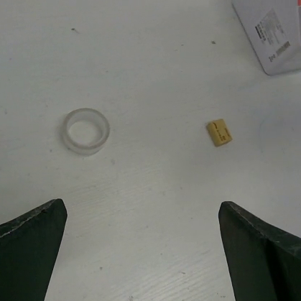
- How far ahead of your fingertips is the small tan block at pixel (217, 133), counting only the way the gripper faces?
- 197 millimeters.
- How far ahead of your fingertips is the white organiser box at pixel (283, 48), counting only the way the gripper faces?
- 316 millimeters.
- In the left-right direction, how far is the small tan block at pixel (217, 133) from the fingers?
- 91 millimeters right.
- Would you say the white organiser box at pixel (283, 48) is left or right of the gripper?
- Right.
